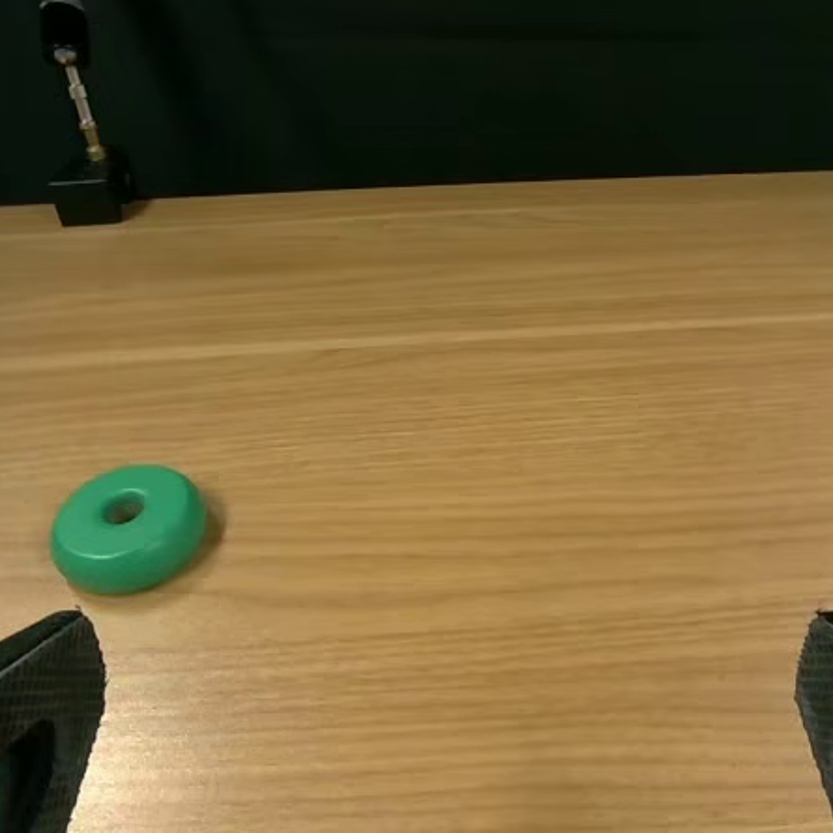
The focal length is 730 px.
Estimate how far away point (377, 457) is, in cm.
33.9
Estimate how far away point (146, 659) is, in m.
0.26
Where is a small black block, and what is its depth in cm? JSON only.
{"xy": [90, 191], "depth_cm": 54.3}
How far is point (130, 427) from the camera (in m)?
0.36
